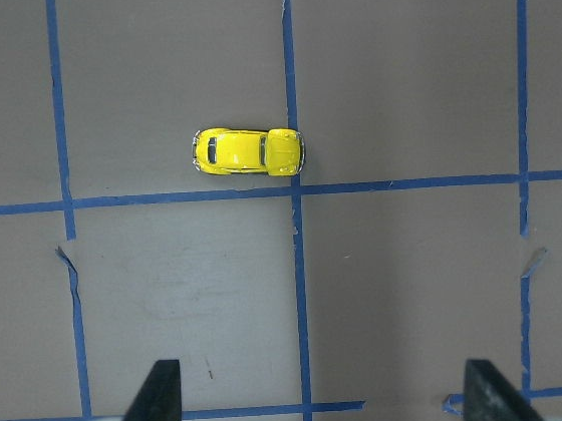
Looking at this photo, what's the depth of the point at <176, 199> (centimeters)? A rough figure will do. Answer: 49 cm
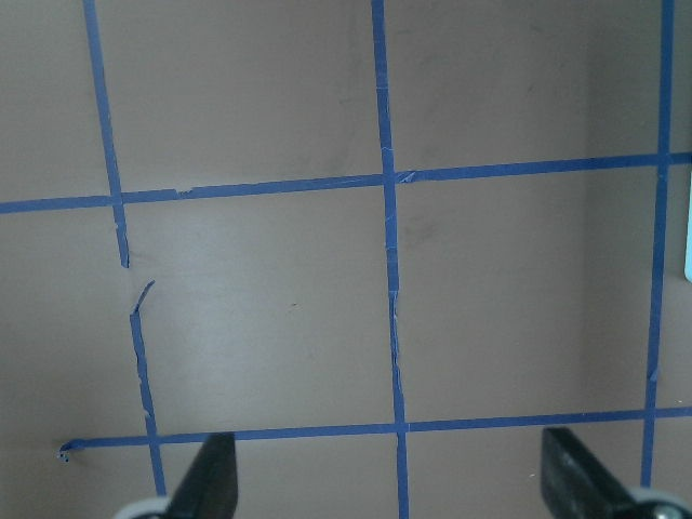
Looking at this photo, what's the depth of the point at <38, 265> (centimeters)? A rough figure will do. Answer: 47 cm
